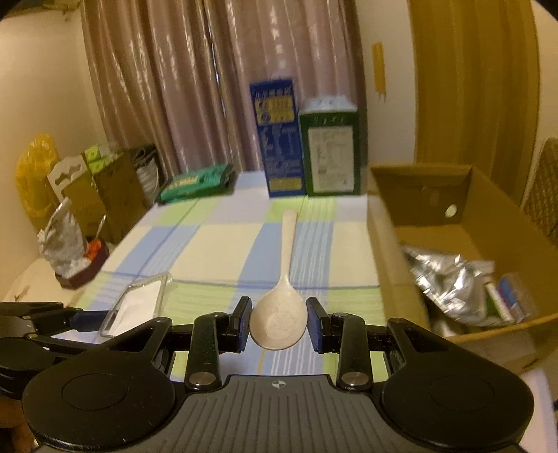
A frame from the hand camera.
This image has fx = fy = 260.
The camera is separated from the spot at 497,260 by 0.31 meters.
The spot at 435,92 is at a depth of 0.53 meters.
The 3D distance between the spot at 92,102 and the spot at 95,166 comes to 0.74 meters.
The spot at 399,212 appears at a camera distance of 0.44 meters.
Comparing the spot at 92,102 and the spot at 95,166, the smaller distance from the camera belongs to the spot at 95,166.
